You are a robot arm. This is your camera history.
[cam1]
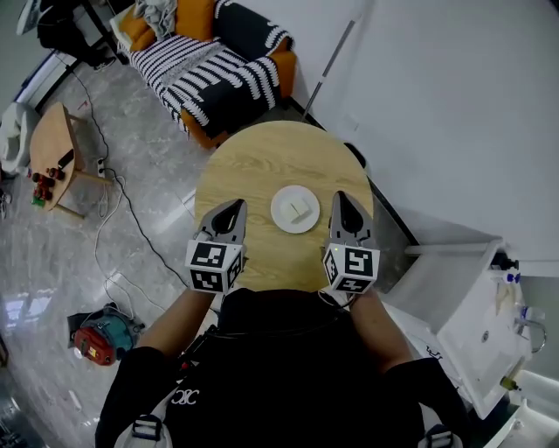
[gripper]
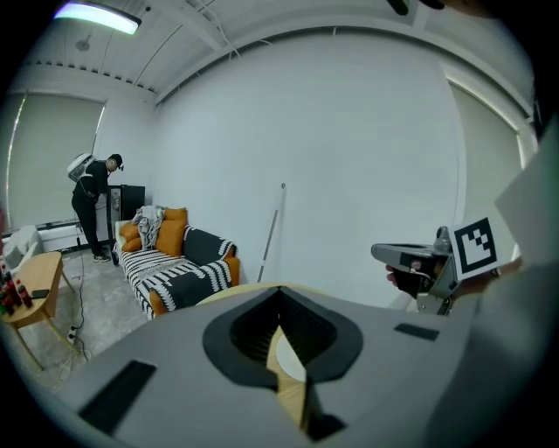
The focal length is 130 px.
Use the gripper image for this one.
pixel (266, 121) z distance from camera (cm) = 82.5
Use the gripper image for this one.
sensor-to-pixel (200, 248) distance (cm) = 106.9
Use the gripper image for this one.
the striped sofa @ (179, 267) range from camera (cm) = 92.3
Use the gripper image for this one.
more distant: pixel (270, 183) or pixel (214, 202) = pixel (214, 202)
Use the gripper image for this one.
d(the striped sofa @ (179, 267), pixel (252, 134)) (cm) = 121.6
